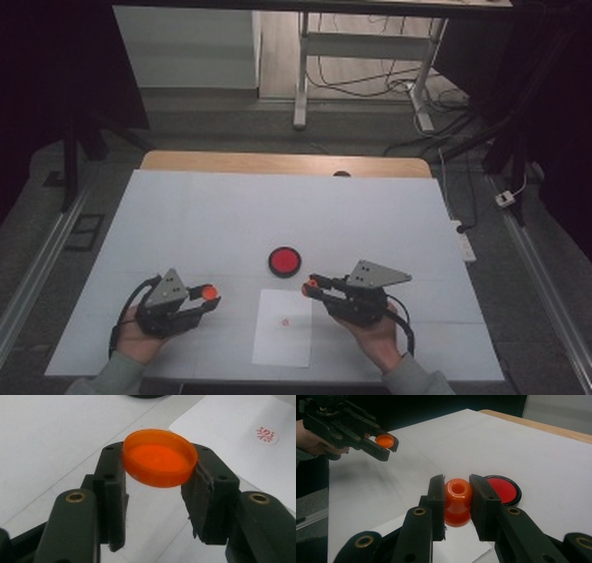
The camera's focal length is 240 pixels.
Input: Which of these two is further from the camera: the spot at pixel (55,435), the spot at pixel (252,503)?
Output: the spot at pixel (55,435)
Input: How far is the spot at pixel (129,400) from me, looking through this camera?
Output: 23 cm
Input: how far is the spot at pixel (55,435) from the spot at pixel (218,484) in real life
Output: 16 cm
Input: Distance of the spot at pixel (287,456) relative to the spot at pixel (285,499)?
Output: 4 cm
Input: Order the spot at pixel (218,484) and the spot at pixel (213,441) by distance to the camera: which is closest?
Output: the spot at pixel (218,484)
Input: The spot at pixel (285,499) closer than 7 cm to the lens? True or false?
Output: false
Input: please estimate depth for the spot at pixel (287,456)
Output: 19 cm
